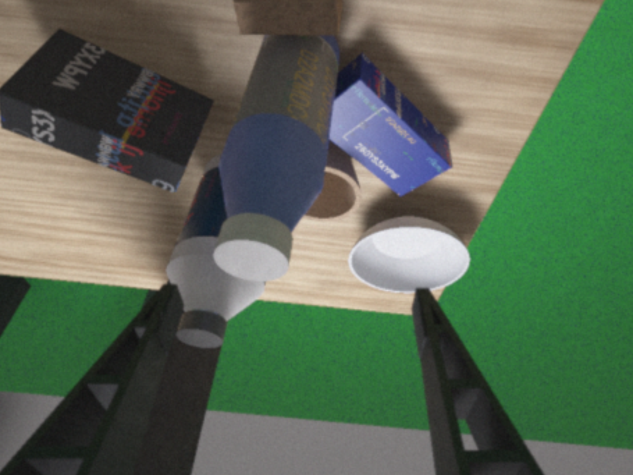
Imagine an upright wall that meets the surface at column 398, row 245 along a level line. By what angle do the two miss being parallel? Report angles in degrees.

90 deg

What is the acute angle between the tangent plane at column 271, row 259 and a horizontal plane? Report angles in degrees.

0 deg

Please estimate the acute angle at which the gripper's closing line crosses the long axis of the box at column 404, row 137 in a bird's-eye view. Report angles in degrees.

44 deg

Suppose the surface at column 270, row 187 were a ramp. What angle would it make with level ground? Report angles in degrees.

70 deg

